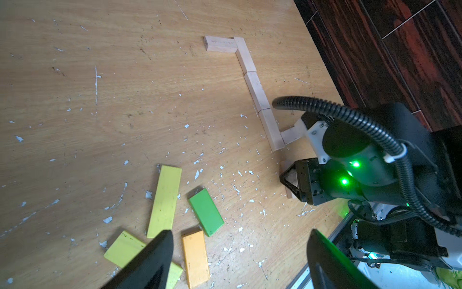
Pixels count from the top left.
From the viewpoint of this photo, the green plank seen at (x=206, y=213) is 24.2 cm away.
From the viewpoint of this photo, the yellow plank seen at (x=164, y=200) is 22.4 cm away.
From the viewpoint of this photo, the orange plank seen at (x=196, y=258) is 22.2 cm away.
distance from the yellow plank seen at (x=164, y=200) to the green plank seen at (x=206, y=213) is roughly 6.2 cm
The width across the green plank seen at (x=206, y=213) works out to 3.2 cm.
